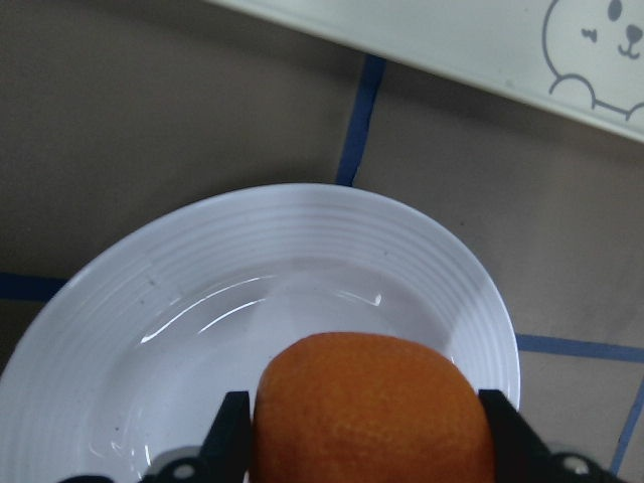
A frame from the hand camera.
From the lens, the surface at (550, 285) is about 26.2 centimeters away.
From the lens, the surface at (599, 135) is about 25.0 centimeters away.
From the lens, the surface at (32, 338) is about 15.2 centimeters away.
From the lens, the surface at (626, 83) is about 24.7 centimeters away.
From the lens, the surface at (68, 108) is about 17.0 centimeters away.
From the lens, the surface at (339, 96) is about 20.0 centimeters away.
